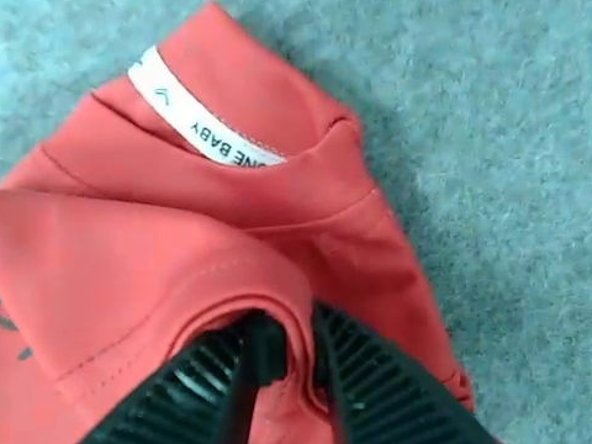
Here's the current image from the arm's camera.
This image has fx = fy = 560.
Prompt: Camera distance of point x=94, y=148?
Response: Around 0.157m.

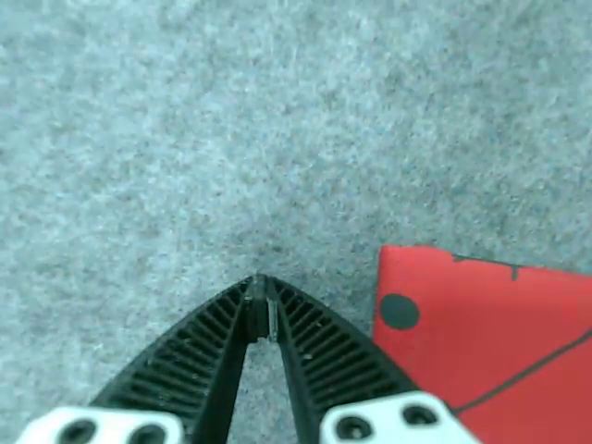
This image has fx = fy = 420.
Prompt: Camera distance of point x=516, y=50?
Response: Around 0.112m.

